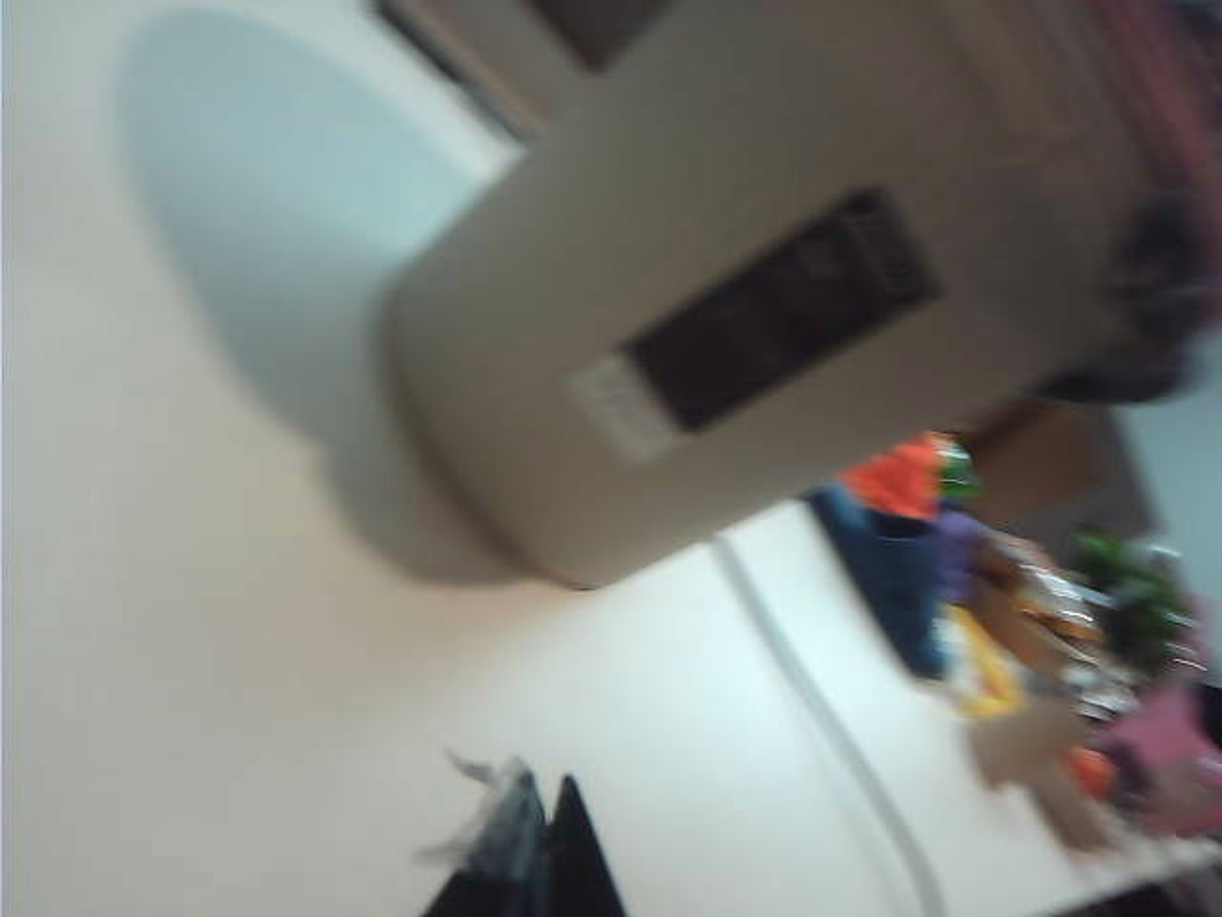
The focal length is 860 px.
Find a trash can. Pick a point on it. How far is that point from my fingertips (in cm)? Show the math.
Where the fingertips would meet: at (542, 808), depth ~ 9.5 cm
Trash can: at (764, 287), depth ~ 28.8 cm
Forward = object depth - fingertip depth = 28.8 - 9.5 = 19.3 cm
Right of the fingertips ~ 5.5 cm
Down from the fingertips ~ -9.6 cm
Distance = sqrt(forward**2 + right**2 + down**2) = sqrt(19.3**2 + 5.5**2 + (-9.6)**2) = 22.2 cm
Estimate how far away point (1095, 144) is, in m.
0.244
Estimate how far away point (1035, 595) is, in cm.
101.3
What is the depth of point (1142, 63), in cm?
23.7
